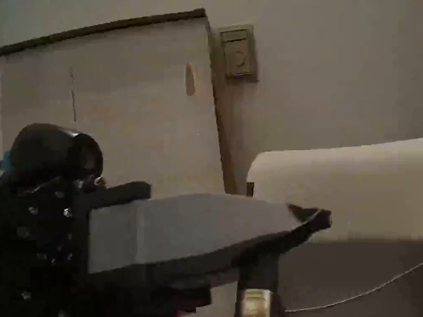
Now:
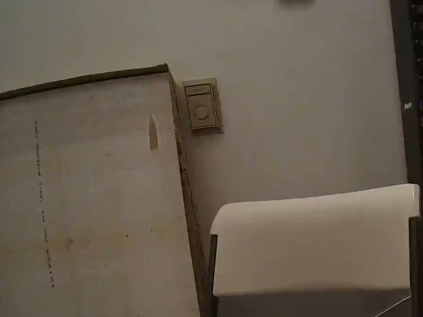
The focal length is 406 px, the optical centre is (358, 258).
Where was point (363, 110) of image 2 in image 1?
[402, 60]
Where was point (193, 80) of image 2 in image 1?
[230, 26]
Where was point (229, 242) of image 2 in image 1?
[265, 190]
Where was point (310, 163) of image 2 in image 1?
[346, 114]
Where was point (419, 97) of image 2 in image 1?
out of view
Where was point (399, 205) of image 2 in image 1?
out of view
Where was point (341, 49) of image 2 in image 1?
out of view
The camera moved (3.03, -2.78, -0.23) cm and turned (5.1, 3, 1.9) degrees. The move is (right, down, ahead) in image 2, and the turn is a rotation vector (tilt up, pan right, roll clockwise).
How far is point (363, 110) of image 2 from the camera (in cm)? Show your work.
Same point in image 1: (402, 60)
Lens distortion: too large to triangulate
Depth ≈ 112.3 cm
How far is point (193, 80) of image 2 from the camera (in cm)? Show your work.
Same point in image 1: (230, 26)
Lens distortion: too large to triangulate
Depth ≈ 100.8 cm
